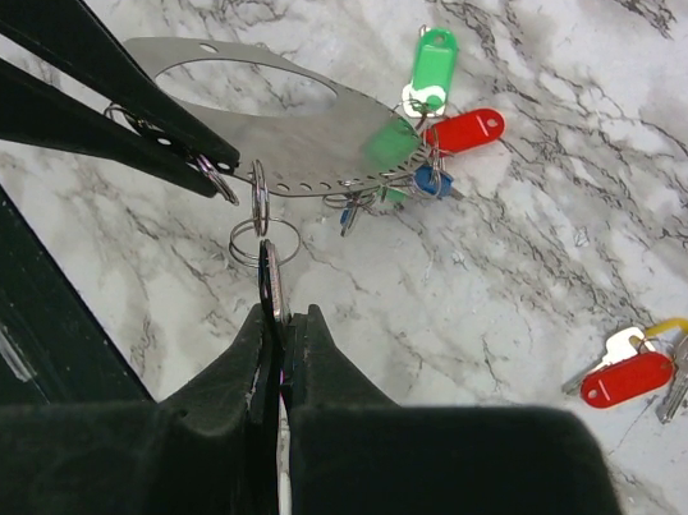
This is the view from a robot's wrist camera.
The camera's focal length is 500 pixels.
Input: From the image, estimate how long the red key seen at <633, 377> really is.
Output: 5.0 cm.
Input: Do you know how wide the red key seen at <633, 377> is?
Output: 2.1 cm.
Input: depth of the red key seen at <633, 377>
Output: 27.3 cm.
